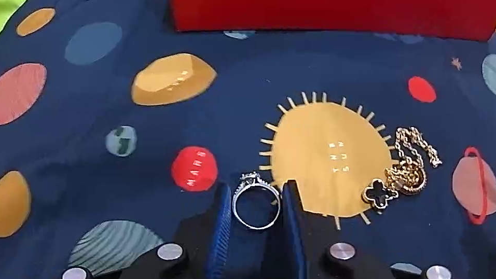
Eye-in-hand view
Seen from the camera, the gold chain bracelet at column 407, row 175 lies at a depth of 0.14 m.
